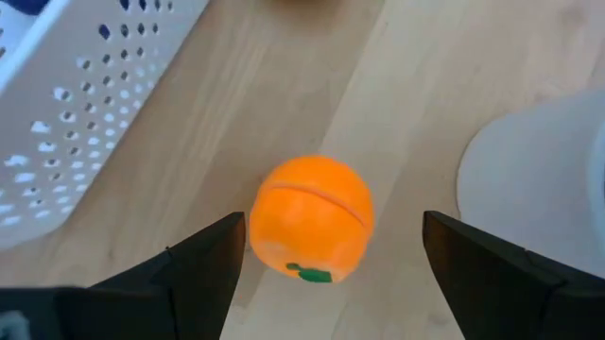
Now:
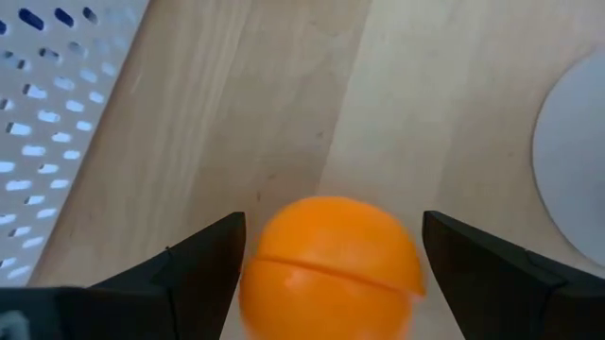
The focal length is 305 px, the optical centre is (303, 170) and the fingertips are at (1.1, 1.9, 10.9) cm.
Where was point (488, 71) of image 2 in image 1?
[437, 112]
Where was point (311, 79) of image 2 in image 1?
[311, 99]
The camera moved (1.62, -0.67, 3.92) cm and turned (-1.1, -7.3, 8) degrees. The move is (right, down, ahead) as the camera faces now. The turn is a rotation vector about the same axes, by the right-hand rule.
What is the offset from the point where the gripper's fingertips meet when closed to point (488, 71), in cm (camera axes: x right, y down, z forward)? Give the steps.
In image 1: (437, 112)
Lens distortion: small, but the point shifts too little to triangulate reliably
Estimated depth ~ 12.7 cm
Right of the camera = (x - centre x) * depth / focal length = (488 - 303) * 12.7 / 305 = 7.7 cm
Down from the camera = (y - centre y) * depth / focal length = (71 - 170) * 12.7 / 305 = -4.1 cm
From the fingertips = (right, down, depth) - fingertips = (7.7, -4.1, 12.7) - (1.1, 1.9, 10.9) = (6.6, -6.0, 1.8) cm
If I closed now, would that point be between the fingertips? no
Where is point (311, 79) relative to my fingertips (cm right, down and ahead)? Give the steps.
In image 1: (311, 99)
Lens distortion: small
Without the rotation = (311, 99) rotated by (1.1, 7.3, -8) degrees = (340, 89)
Parallax in x = 340 - 311 = 29 px
Pixels from centre = 340 - 303 = 37 px
Depth = (focal length * move right - pixels from centre * move ahead) / parallax = (305 * 1.62 - 37 * 3.92) / 29 = (494.1 - 145.04) / 29 = 349.06 / 29 = 12.0 cm
Right of the camera = (x - centre x) * depth / focal length = (311 - 303) * 12.0 / 305 = 0.3 cm
Down from the camera = (y - centre y) * depth / focal length = (79 - 170) * 12.0 / 305 = -3.6 cm
From the fingertips = (right, down, depth) - fingertips = (0.3, -3.6, 12.0) - (1.1, 1.9, 10.9) = (-0.8, -5.5, 1.1) cm
If I closed now, would that point be between the fingertips? no
